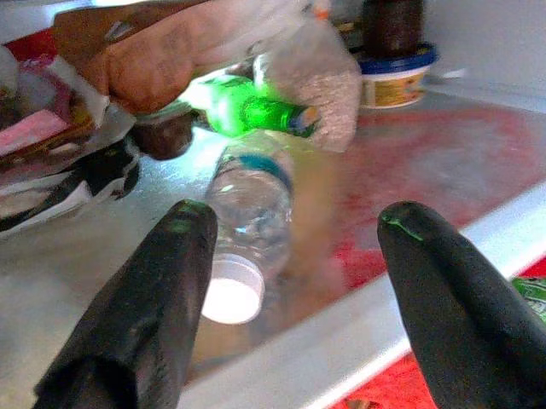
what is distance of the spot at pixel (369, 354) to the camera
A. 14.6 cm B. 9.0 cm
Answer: A
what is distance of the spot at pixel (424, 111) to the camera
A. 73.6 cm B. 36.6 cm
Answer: B
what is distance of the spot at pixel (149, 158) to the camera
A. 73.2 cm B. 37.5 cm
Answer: B
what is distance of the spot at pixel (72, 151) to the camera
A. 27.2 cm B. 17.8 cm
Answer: A
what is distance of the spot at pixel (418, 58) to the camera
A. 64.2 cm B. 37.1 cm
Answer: B
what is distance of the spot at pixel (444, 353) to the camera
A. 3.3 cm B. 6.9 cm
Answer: B
